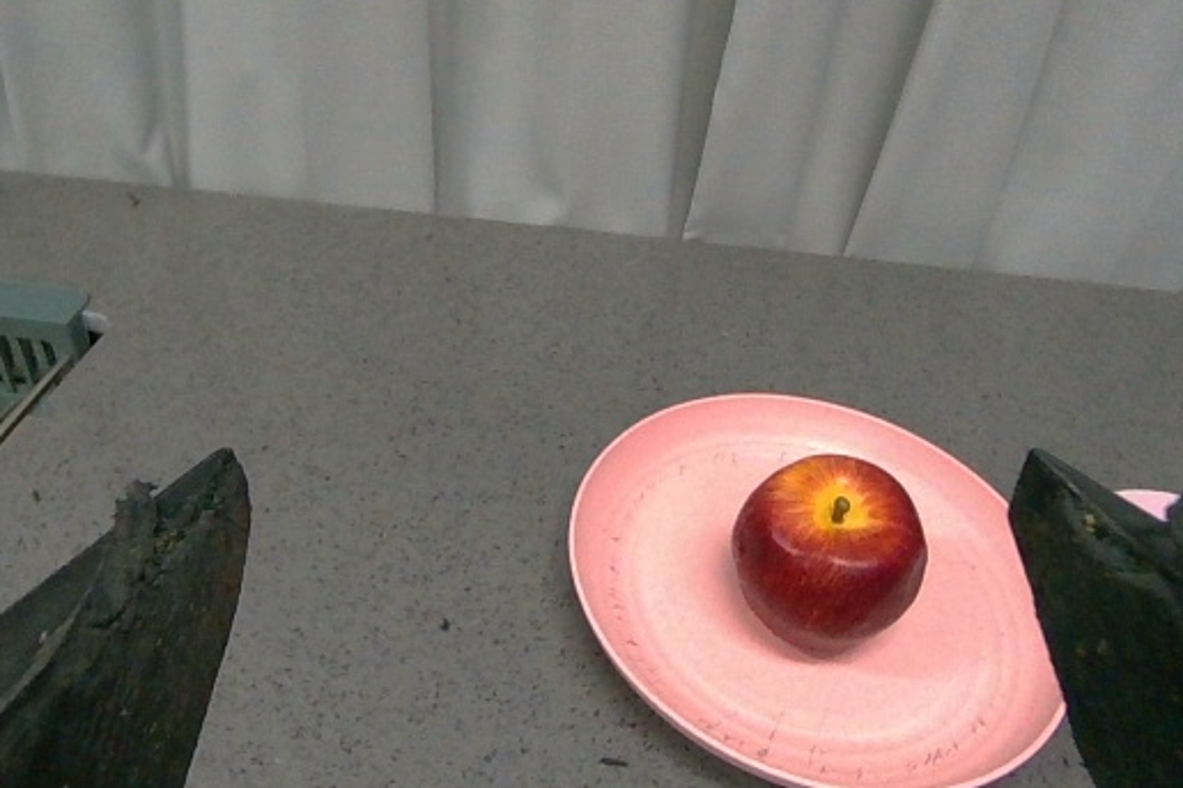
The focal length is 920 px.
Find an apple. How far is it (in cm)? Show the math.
Location: (825, 538)
Endpoints: (742, 594), (915, 508)
Size in the image = √((915 - 742)² + (594 - 508)²) = 193 px
Physical size ≈ 8.2 cm
Distance = focal length · physical size / size in the image = 920 · 8.2 / 193 = 39.1 cm
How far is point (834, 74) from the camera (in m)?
0.651
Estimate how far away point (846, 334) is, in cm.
63.9
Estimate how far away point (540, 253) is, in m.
0.706
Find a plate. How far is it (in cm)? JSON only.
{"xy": [942, 701], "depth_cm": 39.3}
